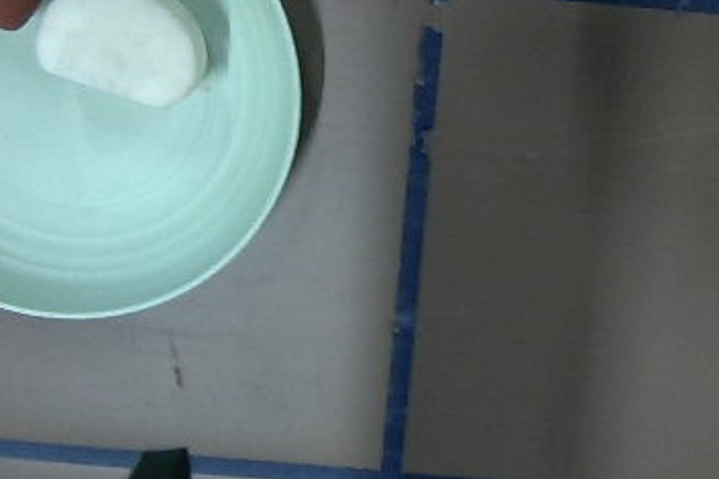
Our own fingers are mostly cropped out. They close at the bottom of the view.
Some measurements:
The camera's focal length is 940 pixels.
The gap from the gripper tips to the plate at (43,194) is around 307 millimeters.
